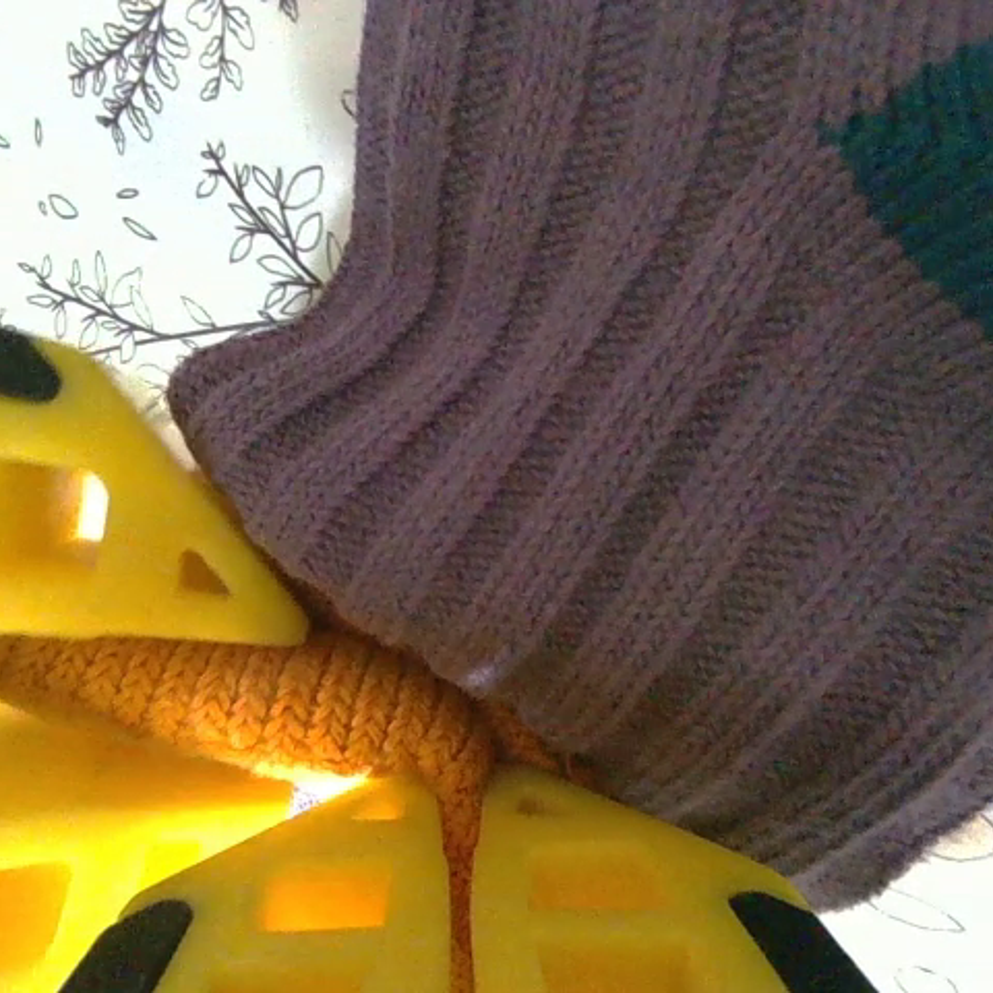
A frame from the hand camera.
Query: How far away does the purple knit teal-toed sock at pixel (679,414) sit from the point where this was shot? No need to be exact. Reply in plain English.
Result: The image puts the purple knit teal-toed sock at pixel (679,414) at a depth of 64 millimetres.
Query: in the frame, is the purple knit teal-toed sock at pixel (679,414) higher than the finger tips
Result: Yes.
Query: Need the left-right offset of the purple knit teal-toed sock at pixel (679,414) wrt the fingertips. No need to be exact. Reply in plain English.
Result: For the fingers to line up with the purple knit teal-toed sock at pixel (679,414), the hand should shift 17 millimetres to the right.
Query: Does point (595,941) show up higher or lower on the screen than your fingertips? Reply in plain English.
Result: Point (595,941) is lower in the picture.
